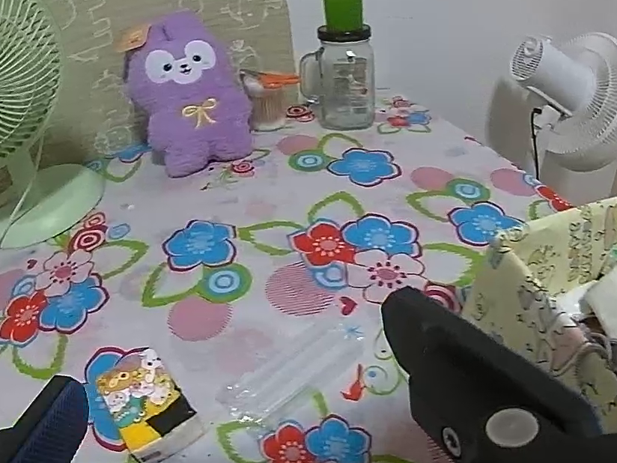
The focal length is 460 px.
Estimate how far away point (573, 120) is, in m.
0.73
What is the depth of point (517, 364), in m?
0.06
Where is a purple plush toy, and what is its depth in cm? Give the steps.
Pixel: (179, 76)
Edges: (145, 110), (234, 75)
Apparent size = sqrt((234 - 145)^2 + (110 - 75)^2) = 96 px
Real size ≈ 12.4 cm
Depth = focal length * real size / apparent size = 460 * 12.4 / 96 = 59.4 cm
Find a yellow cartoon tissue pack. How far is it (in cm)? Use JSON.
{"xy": [154, 417], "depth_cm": 28.2}
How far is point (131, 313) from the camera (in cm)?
39.5
